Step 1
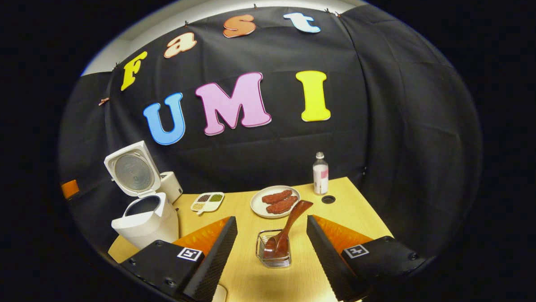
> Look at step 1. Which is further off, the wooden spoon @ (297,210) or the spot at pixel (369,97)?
spot at pixel (369,97)
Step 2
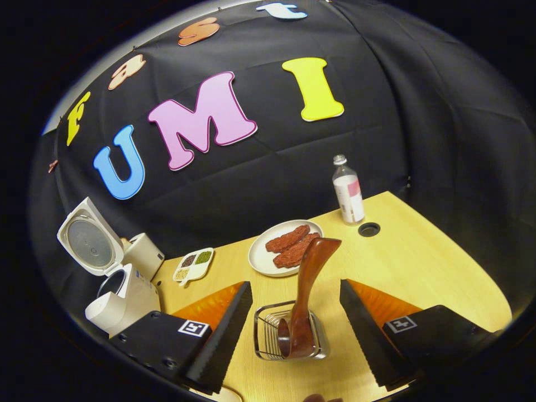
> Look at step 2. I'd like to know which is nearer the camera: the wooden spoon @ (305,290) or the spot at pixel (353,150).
wooden spoon @ (305,290)
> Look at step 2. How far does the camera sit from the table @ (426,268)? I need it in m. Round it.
0.19
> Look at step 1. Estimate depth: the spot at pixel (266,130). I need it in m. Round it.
0.70
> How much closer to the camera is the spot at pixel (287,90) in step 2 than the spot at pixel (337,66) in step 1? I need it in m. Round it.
0.11
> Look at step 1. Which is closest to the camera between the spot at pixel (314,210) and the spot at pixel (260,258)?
spot at pixel (260,258)
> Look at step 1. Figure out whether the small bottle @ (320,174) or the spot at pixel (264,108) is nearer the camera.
small bottle @ (320,174)
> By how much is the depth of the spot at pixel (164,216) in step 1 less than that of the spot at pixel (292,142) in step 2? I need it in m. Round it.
0.22
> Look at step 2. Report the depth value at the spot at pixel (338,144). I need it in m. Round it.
0.55
